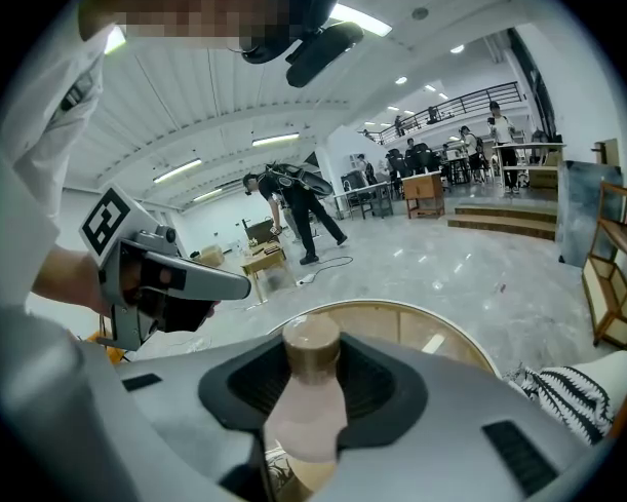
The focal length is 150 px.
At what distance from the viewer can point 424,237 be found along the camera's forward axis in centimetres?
171.3

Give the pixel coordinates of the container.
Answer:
[308, 398]

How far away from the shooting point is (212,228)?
4.87 m

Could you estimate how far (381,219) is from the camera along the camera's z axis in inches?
128.80

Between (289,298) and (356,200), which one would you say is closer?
(289,298)

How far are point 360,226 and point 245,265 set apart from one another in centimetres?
255.0

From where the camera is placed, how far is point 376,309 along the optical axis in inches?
16.50

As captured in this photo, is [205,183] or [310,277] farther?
[205,183]

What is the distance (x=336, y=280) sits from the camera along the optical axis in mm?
1510

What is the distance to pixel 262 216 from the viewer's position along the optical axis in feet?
16.67

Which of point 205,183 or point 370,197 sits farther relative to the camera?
point 205,183

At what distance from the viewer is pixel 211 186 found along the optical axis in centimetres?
456.6

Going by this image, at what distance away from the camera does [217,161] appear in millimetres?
3474

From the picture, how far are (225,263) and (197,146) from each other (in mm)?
3179

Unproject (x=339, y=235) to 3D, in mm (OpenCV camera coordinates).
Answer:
(386, -232, 2302)

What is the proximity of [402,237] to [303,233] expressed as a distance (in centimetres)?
137.6

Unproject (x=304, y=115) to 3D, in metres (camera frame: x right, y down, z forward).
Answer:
(-0.225, -3.105, 2.898)

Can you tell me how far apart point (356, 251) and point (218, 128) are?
125.67 inches
